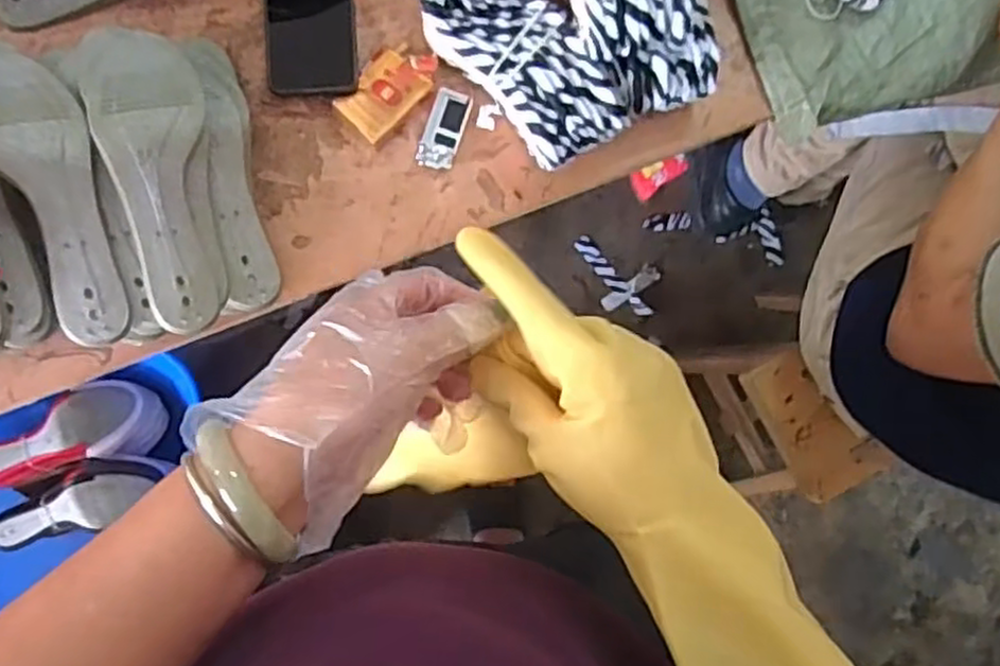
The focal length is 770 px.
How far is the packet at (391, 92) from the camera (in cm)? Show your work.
Edges: (355, 132), (432, 55)
True span: about 9.6 cm
Apparent span = sqrt((432 - 355)^2 + (132 - 55)^2) = 109 px
Depth = focal length * true span / apparent span = 770 * 9.6 / 109 = 67.8 cm
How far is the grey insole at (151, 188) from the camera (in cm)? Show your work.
Edges: (112, 27), (211, 326)
True span: about 24.4 cm
Apparent span = sqrt((211 - 112)^2 + (326 - 27)^2) = 315 px
Depth = focal length * true span / apparent span = 770 * 24.4 / 315 = 59.6 cm
